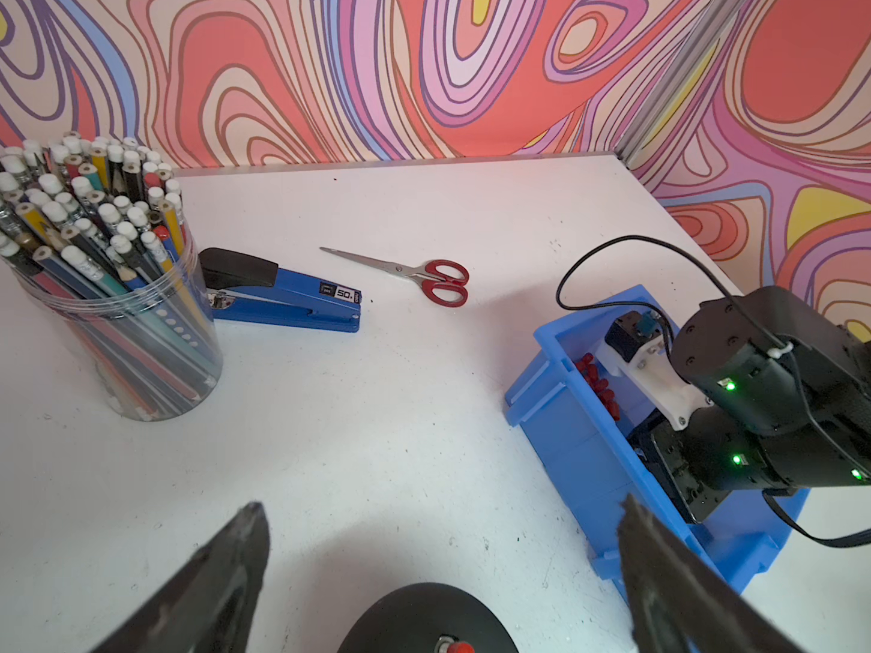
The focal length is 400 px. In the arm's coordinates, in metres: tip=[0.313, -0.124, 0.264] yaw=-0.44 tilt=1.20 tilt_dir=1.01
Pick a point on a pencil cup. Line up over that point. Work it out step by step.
Pencil cup: at (142, 337)
Spot straight below the gripper: (330, 619)
Gap right in the picture ≈ -0.145 m
Gap up in the picture ≈ 0.121 m
Picture right, in the arm's axes = (cos(yaw), sin(yaw)) = (cos(-0.44), sin(-0.44)) = (0.905, -0.426)
Picture up, in the arm's axes = (-sin(yaw), cos(yaw)) = (0.426, 0.905)
Move = gap right * picture right + gap up * picture up = -0.145 * (0.905, -0.426) + 0.121 * (0.426, 0.905) = (-0.080, 0.171) m
New position = tip + move = (0.313, -0.124) + (-0.080, 0.171) = (0.233, 0.047) m
Length of the move = sqrt((-0.080)^2 + 0.171^2) = 0.189 m
Lined up before the move (within 0.02 m)? 0.189 >= 0.02, so no
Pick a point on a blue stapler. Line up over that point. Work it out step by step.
Blue stapler: at (258, 291)
Spot straight below the gripper: (330, 619)
Gap right in the picture ≈ -0.106 m
Gap up in the picture ≈ 0.219 m
Picture right, in the arm's axes = (cos(yaw), sin(yaw)) = (cos(-0.44), sin(-0.44)) = (0.905, -0.426)
Picture up, in the arm's axes = (-sin(yaw), cos(yaw)) = (0.426, 0.905)
Move = gap right * picture right + gap up * picture up = -0.106 * (0.905, -0.426) + 0.219 * (0.426, 0.905) = (-0.003, 0.243) m
New position = tip + move = (0.313, -0.124) + (-0.003, 0.243) = (0.310, 0.119) m
Length of the move = sqrt((-0.003)^2 + 0.243^2) = 0.243 m
Lined up before the move (within 0.02 m)? 0.243 >= 0.02, so no
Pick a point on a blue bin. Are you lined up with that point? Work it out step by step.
Blue bin: at (594, 466)
Spot straight below the gripper: (330, 619)
Gap right in the picture ≈ 0.193 m
Gap up in the picture ≈ 0.094 m
Picture right, in the arm's axes = (cos(yaw), sin(yaw)) = (cos(-0.44), sin(-0.44)) = (0.905, -0.426)
Picture up, in the arm's axes = (-sin(yaw), cos(yaw)) = (0.426, 0.905)
Move = gap right * picture right + gap up * picture up = 0.193 * (0.905, -0.426) + 0.094 * (0.426, 0.905) = (0.215, 0.003) m
New position = tip + move = (0.313, -0.124) + (0.215, 0.003) = (0.528, -0.121) m
Length of the move = sqrt(0.215^2 + 0.003^2) = 0.215 m
Lined up (within 0.02 m)? 0.215 >= 0.02, so no
